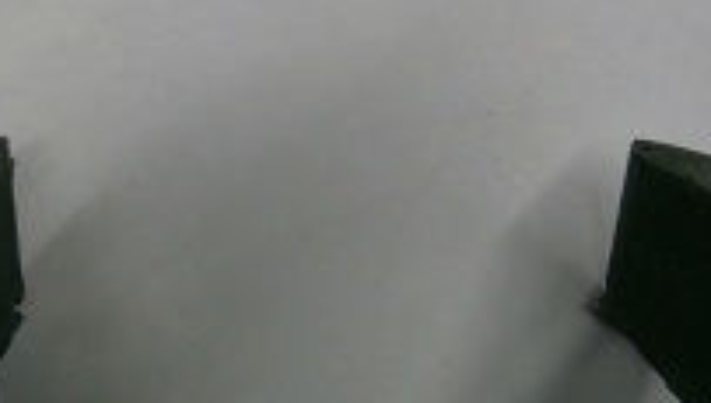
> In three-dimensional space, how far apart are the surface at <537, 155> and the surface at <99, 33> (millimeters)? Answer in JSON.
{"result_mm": 74}
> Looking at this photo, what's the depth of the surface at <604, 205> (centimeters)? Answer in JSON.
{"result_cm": 12}
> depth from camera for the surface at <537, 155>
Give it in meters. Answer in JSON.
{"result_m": 0.12}
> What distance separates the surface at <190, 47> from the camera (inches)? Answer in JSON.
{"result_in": 5}
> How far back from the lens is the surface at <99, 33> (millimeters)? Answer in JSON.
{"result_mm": 122}
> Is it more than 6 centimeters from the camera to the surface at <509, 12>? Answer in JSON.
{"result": true}
